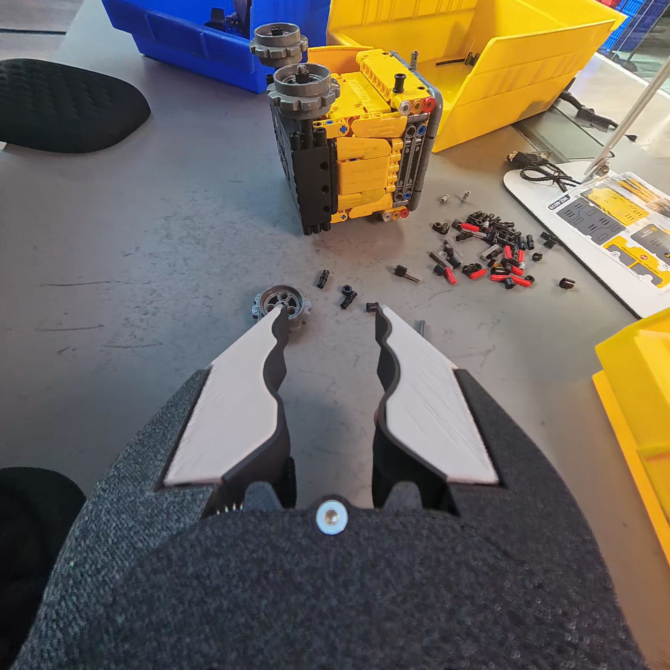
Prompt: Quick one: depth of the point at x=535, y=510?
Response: The estimated depth of the point at x=535, y=510 from the camera is 0.056 metres.

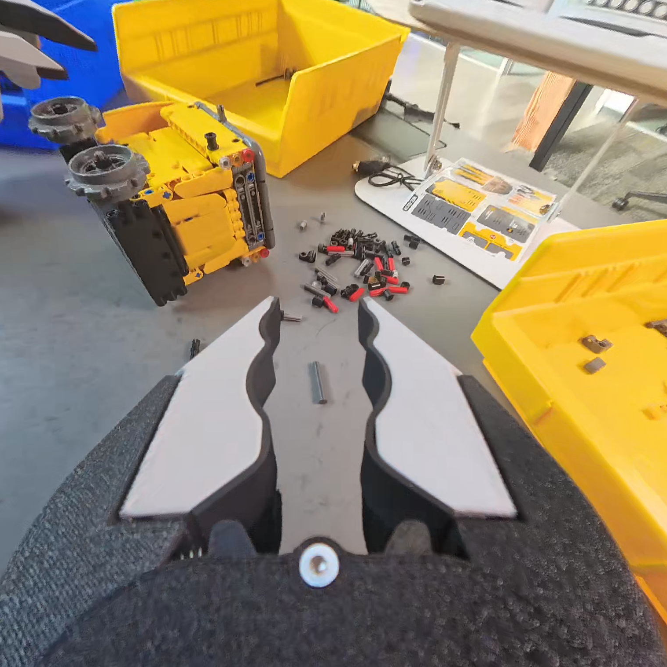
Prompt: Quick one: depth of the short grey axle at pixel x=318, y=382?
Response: The estimated depth of the short grey axle at pixel x=318, y=382 from the camera is 0.230 metres.

